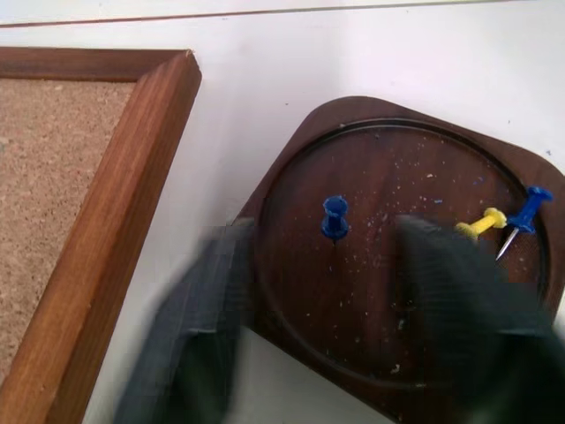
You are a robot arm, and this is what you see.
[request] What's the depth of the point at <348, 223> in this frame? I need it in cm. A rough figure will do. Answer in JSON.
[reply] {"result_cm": 12}
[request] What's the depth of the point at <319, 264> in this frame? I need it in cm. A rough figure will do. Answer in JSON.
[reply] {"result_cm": 11}
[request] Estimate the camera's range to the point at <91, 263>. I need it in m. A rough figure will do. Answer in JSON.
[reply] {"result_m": 0.11}
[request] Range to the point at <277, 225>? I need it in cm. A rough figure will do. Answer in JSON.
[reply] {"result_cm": 12}
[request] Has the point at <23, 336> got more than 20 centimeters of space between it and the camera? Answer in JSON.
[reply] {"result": false}
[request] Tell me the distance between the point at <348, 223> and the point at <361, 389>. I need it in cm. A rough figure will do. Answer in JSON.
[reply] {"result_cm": 5}
